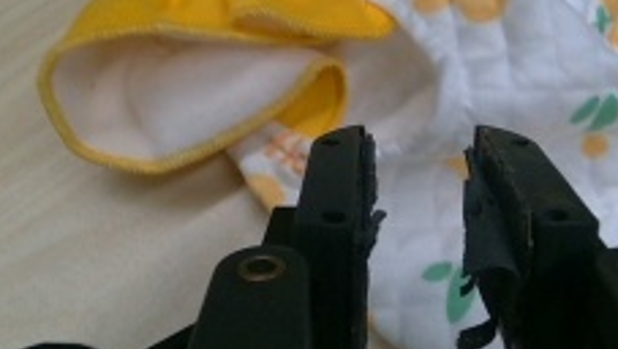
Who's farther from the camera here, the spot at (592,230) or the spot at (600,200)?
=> the spot at (600,200)
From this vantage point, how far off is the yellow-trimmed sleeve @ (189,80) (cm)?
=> 15.2 cm
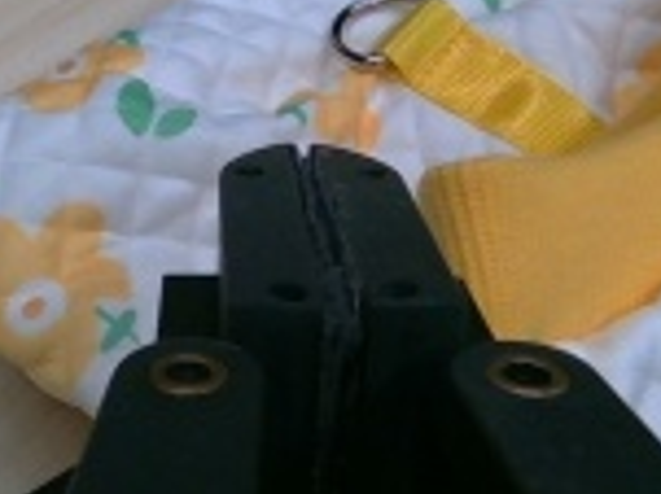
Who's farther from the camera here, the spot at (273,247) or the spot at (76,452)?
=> the spot at (76,452)
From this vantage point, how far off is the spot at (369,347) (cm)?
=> 8.0 cm
